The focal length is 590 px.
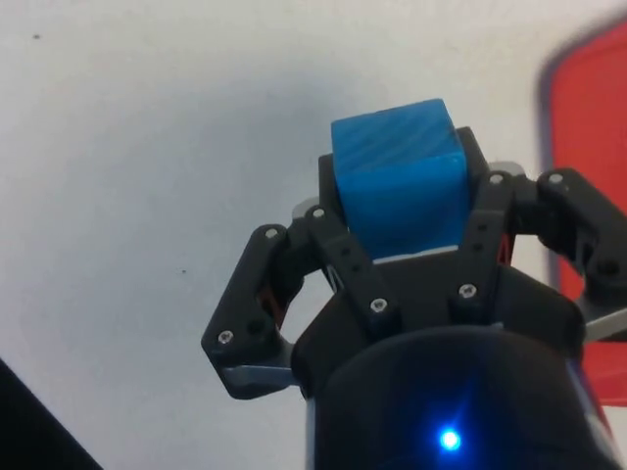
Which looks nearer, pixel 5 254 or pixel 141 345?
pixel 5 254

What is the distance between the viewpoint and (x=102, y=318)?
1.552 feet

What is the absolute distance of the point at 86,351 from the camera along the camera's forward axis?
496mm

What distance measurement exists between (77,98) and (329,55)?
0.495 feet

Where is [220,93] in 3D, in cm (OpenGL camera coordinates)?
(-5.7, 9.1, -35.8)

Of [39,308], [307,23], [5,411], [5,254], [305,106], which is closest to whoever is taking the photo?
[307,23]

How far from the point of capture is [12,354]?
19.46 inches

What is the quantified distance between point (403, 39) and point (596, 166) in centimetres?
16.3

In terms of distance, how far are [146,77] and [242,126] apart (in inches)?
2.45

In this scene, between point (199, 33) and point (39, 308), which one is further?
point (39, 308)

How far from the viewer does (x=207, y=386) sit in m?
0.533

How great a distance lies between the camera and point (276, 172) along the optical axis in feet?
1.295

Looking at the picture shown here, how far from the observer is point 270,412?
562mm

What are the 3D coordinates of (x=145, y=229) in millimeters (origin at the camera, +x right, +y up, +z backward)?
(-119, 11, -419)

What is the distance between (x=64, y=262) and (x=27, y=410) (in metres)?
0.185

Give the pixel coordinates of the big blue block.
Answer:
[400,180]

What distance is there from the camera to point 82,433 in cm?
56.9

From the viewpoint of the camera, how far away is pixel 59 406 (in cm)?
54.1
